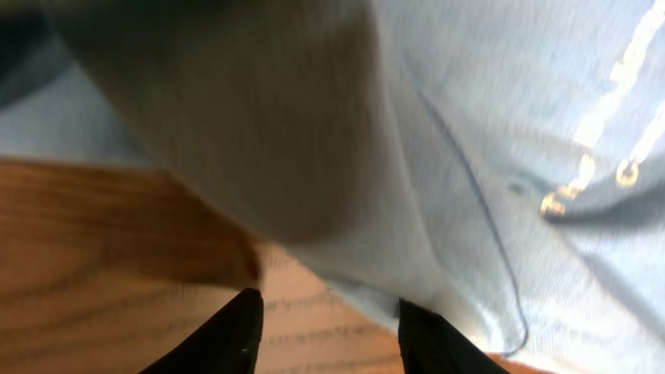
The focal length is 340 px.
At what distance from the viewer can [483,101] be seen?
0.288 ft

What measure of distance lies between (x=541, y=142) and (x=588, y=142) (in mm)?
15

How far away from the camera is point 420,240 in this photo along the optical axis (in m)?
0.10

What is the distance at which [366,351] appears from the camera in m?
0.12

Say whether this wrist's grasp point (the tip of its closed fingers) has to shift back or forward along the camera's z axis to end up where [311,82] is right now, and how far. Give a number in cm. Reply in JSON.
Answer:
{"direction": "back", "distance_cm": 1.7}

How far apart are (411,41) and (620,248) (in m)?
0.10

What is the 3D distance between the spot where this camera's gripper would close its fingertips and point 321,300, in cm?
1.1

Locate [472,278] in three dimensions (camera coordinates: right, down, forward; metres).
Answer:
(0.045, 0.029, 0.108)

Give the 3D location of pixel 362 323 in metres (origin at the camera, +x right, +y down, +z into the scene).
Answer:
(0.009, 0.045, 0.112)

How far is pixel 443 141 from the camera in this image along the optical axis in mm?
90

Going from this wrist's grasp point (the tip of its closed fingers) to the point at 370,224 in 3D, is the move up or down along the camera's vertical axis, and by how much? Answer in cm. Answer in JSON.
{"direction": "up", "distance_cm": 2.3}

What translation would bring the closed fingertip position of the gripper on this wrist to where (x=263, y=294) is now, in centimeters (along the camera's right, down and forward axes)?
(-2.0, -0.1, 0.7)

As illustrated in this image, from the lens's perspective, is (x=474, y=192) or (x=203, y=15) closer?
(x=203, y=15)

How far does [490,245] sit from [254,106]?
0.268ft

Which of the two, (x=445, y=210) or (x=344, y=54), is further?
(x=445, y=210)

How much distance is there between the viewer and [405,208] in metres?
0.10

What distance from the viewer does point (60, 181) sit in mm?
82

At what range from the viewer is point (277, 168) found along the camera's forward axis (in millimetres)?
84

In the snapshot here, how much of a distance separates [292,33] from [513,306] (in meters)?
0.11

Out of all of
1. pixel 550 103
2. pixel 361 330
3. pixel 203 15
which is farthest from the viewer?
pixel 361 330

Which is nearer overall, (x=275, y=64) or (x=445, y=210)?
(x=275, y=64)

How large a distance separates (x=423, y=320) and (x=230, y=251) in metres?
0.06

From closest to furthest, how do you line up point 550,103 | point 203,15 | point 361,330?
point 203,15 → point 550,103 → point 361,330

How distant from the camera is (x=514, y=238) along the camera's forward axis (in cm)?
10.6

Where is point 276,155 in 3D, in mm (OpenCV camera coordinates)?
(-14, -8, 83)

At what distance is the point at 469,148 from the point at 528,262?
4.8 centimetres

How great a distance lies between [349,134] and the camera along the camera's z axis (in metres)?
0.08
